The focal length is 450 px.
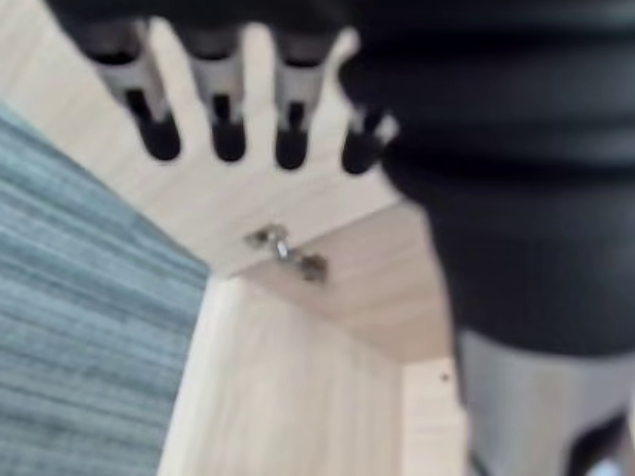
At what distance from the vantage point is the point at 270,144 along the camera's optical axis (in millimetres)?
369

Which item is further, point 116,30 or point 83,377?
point 83,377

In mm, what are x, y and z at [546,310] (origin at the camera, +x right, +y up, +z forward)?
(25, -8, 52)

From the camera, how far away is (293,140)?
135 mm

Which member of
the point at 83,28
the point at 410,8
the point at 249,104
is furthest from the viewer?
the point at 249,104

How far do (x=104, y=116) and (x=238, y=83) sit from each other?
323mm

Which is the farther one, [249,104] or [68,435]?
[68,435]

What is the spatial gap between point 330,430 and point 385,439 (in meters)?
0.114

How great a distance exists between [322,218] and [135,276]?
0.816 ft

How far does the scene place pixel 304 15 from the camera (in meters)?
0.071

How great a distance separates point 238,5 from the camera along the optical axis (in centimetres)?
6.9

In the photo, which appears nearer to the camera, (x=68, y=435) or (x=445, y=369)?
(x=68, y=435)

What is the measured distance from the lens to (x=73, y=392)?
1.422 ft

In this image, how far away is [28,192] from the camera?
0.461m

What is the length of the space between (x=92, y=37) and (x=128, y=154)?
0.367 meters

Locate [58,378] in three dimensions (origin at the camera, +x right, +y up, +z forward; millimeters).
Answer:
(-258, -140, 428)

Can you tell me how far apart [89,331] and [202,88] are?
421 millimetres

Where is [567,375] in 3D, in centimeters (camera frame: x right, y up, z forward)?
(2.9, -1.6, 5.3)

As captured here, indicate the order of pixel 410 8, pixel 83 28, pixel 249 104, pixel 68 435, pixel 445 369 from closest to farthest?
1. pixel 410 8
2. pixel 83 28
3. pixel 249 104
4. pixel 68 435
5. pixel 445 369

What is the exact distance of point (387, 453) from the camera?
0.638 m

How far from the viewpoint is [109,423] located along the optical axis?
0.449 metres

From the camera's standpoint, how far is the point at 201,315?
0.562m

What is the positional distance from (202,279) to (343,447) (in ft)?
0.933
